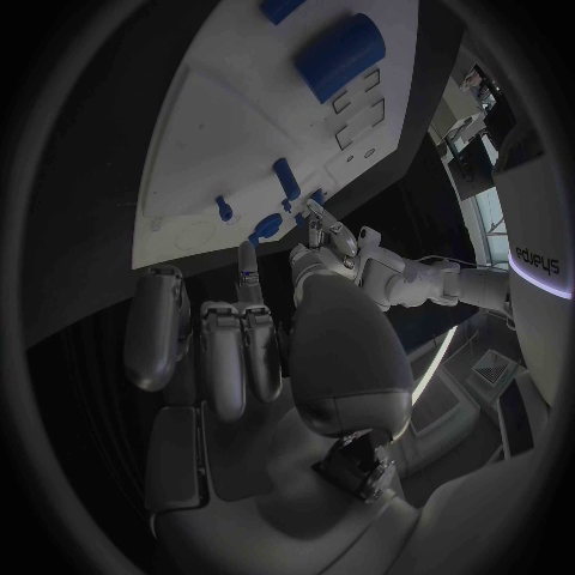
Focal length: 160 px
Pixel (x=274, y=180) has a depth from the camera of 7.4 inches.
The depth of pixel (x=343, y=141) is 6.2 inches.
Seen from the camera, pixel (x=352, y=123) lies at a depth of 5.3 inches.
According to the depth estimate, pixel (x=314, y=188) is 10.9 inches from the camera.
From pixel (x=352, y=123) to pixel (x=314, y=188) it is 5.7 inches.
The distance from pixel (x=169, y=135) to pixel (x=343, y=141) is 7.1 inches.
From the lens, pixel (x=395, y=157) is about 12.6 inches away.
